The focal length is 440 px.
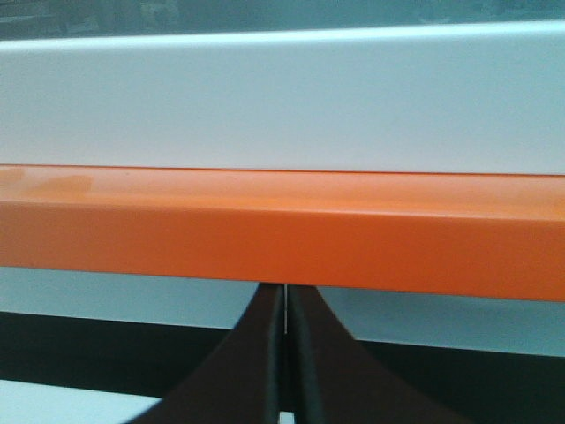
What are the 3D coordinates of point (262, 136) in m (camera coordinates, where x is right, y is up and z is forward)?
(-0.005, 0.016, 0.113)

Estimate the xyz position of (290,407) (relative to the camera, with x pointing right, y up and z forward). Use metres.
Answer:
(0.003, -0.086, 0.180)

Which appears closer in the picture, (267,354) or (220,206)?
(267,354)

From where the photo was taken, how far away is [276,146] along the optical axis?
0.372 feet

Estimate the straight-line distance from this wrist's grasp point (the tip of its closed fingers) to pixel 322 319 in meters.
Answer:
0.030

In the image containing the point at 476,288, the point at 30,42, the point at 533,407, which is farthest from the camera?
the point at 533,407

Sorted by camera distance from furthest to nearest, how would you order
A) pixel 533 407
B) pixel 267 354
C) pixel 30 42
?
pixel 533 407, pixel 30 42, pixel 267 354

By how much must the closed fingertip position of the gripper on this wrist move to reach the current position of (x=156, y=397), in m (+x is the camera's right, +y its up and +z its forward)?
(-0.055, -0.057, 0.071)

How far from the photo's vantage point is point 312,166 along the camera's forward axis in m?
0.114

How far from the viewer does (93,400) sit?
0.621 feet

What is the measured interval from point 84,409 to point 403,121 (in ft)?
0.575

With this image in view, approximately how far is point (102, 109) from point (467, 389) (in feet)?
0.527

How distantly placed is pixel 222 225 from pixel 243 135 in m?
0.025

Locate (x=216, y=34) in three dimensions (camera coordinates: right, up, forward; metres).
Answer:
(-0.018, 0.043, 0.116)

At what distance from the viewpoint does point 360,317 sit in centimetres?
16.6

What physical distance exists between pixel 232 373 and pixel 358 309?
10.2 centimetres

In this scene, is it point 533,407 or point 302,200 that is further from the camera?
point 533,407

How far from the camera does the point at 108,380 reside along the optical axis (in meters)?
0.196

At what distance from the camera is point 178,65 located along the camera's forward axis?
0.371 ft

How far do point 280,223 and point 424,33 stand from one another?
0.056 metres

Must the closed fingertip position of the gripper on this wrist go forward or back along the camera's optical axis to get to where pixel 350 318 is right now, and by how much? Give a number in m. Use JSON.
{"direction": "forward", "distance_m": 0.036}

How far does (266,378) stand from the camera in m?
0.071

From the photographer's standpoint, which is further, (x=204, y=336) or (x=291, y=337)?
(x=204, y=336)

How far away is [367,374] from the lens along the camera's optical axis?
7.2cm

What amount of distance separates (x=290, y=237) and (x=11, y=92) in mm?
84

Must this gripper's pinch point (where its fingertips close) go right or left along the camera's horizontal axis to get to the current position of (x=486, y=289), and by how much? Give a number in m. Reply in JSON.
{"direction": "right", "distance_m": 0.046}

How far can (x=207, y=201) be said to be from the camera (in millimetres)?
109
